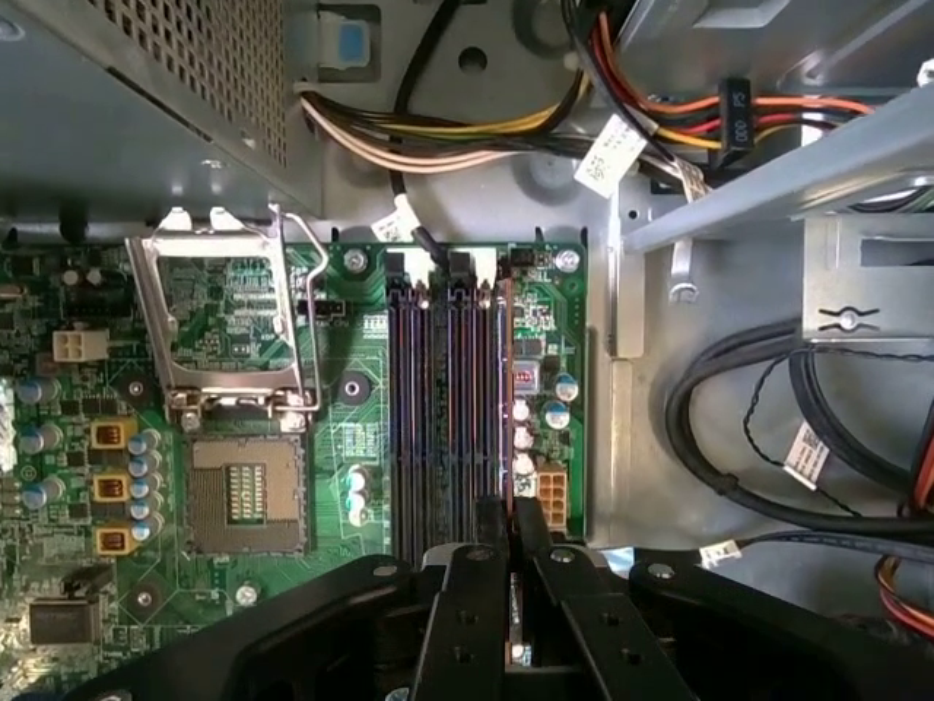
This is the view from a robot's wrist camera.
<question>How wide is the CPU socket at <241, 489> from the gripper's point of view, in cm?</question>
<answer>4.1</answer>
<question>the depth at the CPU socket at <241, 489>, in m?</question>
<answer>0.200</answer>
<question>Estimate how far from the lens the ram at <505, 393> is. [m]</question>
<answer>0.193</answer>
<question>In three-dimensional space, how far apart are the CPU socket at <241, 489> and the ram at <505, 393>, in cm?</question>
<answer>9.8</answer>
